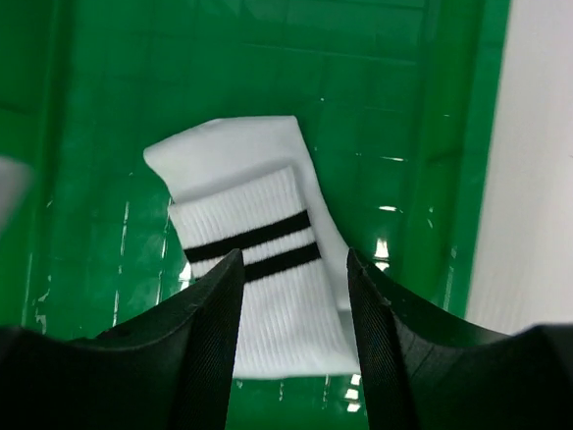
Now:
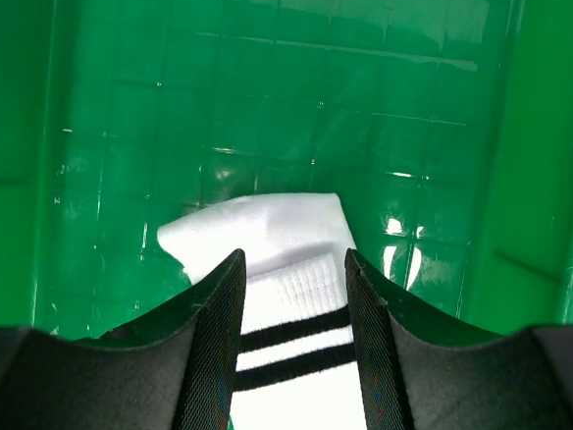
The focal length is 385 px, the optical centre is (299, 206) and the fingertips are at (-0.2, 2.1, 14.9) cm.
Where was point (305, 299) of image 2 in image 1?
[269, 205]
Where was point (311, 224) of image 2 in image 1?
[274, 142]
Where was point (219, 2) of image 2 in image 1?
out of view
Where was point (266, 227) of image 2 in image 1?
[236, 145]
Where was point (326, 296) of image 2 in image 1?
[286, 203]
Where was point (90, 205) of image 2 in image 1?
[86, 135]
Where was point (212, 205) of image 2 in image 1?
[190, 127]
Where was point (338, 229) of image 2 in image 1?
[297, 147]
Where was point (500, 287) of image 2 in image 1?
[429, 185]
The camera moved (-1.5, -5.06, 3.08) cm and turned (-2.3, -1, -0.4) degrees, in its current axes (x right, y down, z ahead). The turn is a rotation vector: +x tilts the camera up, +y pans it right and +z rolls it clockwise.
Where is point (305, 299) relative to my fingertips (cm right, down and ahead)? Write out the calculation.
Same point in image 1: (269, 205)
Lens distortion: small
Corrected for the turn = (269, 205) rotated by (2.3, 1, 0.4) degrees = (276, 189)
Disparity in y = 189 - 299 = -110 px
Pixels from centre = 189 - 206 = -17 px
Depth = (focal length * move down - pixels from centre * move ahead) / disparity = (385 * (-5.06) - (-17) * 3.08) / (-110) = (-1948.1 - (-52.36)) / (-110) = -1895.74 / (-110) = 17.2 cm
Right of the camera = (x - centre x) * depth / focal length = (305 - 299) * 17.2 / 385 = 0.3 cm
Down from the camera = (y - centre y) * depth / focal length = (299 - 206) * 17.2 / 385 = 4.2 cm
From the fingertips = (right, down, depth) - fingertips = (0.3, 4.2, 17.2) - (-0.2, 2.1, 14.9) = (0.5, 2.1, 2.3) cm
Between the fingers? no
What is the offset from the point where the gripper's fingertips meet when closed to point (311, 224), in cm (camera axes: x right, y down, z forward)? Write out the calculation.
Same point in image 1: (274, 142)
Lens distortion: small
Corrected for the turn = (274, 142) rotated by (2.3, 1, 0.4) degrees = (281, 126)
Disparity in y = 126 - 224 = -98 px
Pixels from centre = 126 - 206 = -80 px
Depth = (focal length * move down - pixels from centre * move ahead) / disparity = (385 * (-5.06) - (-80) * 3.08) / (-98) = (-1948.1 - (-246.4)) / (-98) = -1701.7 / (-98) = 17.4 cm
Right of the camera = (x - centre x) * depth / focal length = (311 - 299) * 17.4 / 385 = 0.5 cm
Down from the camera = (y - centre y) * depth / focal length = (224 - 206) * 17.4 / 385 = 0.8 cm
From the fingertips = (right, down, depth) - fingertips = (0.5, 0.8, 17.4) - (-0.2, 2.1, 14.9) = (0.7, -1.3, 2.5) cm
Between the fingers? no
